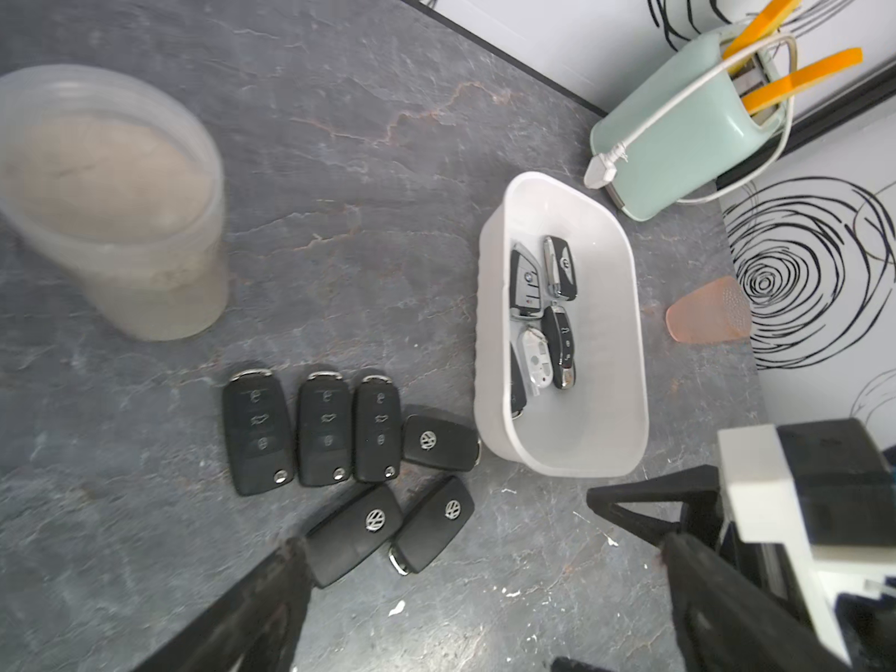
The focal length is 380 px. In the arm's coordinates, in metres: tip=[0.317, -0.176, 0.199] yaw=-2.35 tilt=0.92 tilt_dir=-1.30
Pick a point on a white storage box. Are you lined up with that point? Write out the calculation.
White storage box: pixel (586, 425)
Where the gripper would land if lowered vertically: (324, 496)
Gap right in the image ≈ 0.246 m
Gap up in the image ≈ 0.054 m
Image right, in the arm's axes = (cos(yaw), sin(yaw)) = (cos(-2.35), sin(-2.35)) = (-0.703, -0.711)
Image up, in the arm's axes = (-sin(yaw), cos(yaw)) = (0.711, -0.703)
Move = gap right × image right + gap up × image up = 0.246 × (-0.703, -0.711) + 0.054 × (0.711, -0.703) = (-0.135, -0.213) m
Goal = tip + move = (0.317, -0.176) + (-0.135, -0.213) = (0.182, -0.389) m
Length of the move = √((-0.135)² + (-0.213)²) = 0.252 m
Lined up (within 0.02 m)? 0.252 ≥ 0.02, so no
